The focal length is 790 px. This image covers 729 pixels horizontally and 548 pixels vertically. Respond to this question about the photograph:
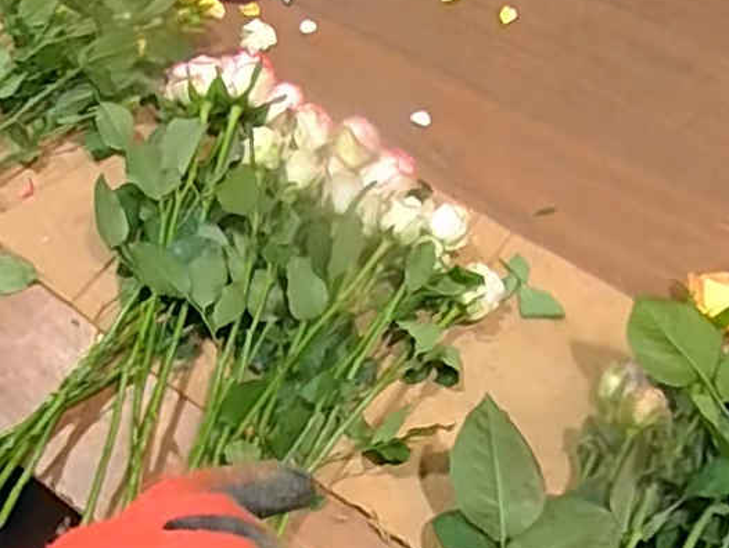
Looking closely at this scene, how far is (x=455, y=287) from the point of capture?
67.7cm

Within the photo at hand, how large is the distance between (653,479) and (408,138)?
15.29 inches

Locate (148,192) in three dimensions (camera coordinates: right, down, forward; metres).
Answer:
(-0.200, -0.076, 0.711)

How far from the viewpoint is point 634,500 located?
0.591m

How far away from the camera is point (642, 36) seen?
89.3cm

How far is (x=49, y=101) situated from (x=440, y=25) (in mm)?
435

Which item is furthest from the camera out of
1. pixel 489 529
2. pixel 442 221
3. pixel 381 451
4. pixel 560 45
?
pixel 560 45

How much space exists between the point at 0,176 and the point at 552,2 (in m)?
0.634

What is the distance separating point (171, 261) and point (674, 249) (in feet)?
1.536

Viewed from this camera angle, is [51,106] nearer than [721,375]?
No

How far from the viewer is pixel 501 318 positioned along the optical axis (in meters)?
0.706

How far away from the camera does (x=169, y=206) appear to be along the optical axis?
70.9 cm

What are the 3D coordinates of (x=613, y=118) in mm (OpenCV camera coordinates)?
(255, -161, 838)

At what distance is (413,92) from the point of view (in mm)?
839

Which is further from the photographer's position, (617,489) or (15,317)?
(15,317)

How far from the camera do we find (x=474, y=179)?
0.790 m

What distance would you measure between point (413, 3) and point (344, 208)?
0.352 metres

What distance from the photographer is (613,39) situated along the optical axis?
35.11 inches

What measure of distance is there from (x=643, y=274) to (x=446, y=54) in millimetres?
314

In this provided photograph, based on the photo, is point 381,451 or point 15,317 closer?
point 381,451

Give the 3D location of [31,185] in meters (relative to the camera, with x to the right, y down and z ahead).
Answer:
(-0.334, -0.089, 0.760)

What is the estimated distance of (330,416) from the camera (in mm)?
641

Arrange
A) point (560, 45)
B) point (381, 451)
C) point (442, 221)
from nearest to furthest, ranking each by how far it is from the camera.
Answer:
point (381, 451) < point (442, 221) < point (560, 45)
